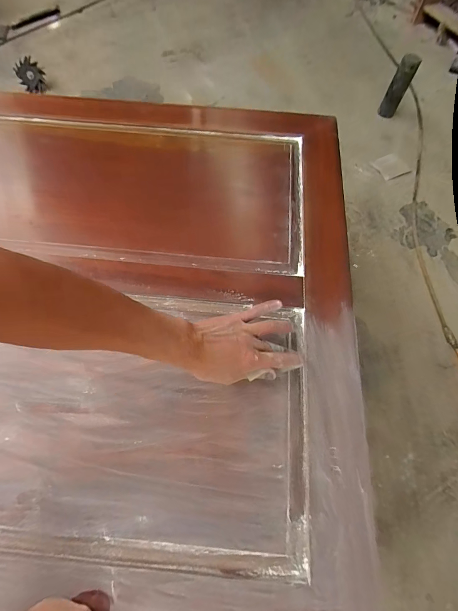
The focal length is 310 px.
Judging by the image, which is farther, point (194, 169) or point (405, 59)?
point (405, 59)

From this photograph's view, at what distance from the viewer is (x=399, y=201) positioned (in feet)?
3.543

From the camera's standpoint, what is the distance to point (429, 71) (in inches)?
52.53

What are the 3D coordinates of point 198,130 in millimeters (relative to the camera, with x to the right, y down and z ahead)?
(-64, -370, 653)

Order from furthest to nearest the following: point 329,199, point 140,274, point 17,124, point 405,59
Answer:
1. point 405,59
2. point 17,124
3. point 329,199
4. point 140,274

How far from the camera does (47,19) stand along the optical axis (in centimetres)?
150.9

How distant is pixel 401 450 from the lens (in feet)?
2.529

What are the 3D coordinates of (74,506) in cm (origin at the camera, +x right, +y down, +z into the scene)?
(-18.6, 24.1, 37.2)

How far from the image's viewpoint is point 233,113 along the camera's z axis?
0.665 meters

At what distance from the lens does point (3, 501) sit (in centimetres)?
37.2

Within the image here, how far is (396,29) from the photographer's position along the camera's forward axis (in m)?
1.462

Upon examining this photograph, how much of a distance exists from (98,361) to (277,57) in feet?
5.219

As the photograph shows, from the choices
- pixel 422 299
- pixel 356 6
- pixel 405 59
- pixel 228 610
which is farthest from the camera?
pixel 356 6

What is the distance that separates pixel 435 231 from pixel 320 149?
651 mm

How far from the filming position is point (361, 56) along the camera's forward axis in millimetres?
1355

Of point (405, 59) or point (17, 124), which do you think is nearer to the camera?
point (17, 124)

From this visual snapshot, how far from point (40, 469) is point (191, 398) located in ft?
0.667

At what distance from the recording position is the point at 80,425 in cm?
41.1

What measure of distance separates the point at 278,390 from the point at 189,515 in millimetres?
188

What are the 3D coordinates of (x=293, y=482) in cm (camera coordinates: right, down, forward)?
(8.1, 22.3, 39.2)

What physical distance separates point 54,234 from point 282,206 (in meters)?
0.405

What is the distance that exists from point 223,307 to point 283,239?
16.8 centimetres

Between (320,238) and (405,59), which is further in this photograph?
(405,59)
